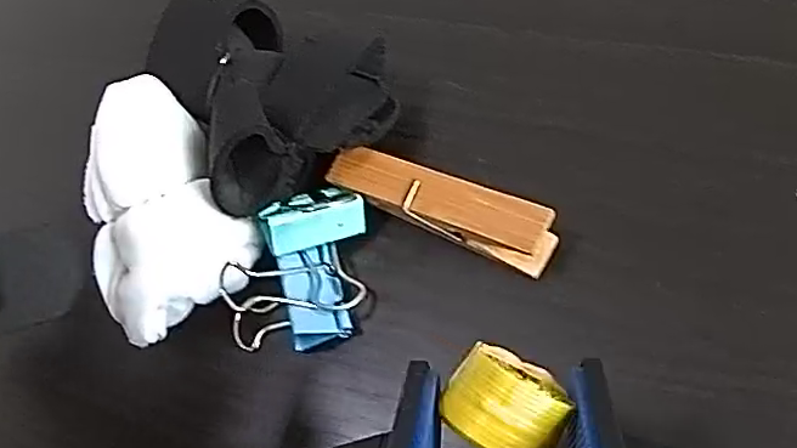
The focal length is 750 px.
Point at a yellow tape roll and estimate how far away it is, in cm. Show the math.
Position in the image: (501, 398)
Edge pixels: (451, 377), (558, 433)
Span in the image = √((558 - 451)² + (433 - 377)²) = 121 px
Real span ≈ 1.8 cm
Depth = focal length · real span / span in the image = 750 · 1.8 / 121 = 11.2 cm
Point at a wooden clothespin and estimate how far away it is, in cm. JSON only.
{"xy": [508, 228], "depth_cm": 17.1}
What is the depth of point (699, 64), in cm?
19.4
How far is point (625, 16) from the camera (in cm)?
20.6
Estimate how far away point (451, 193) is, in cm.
17.9
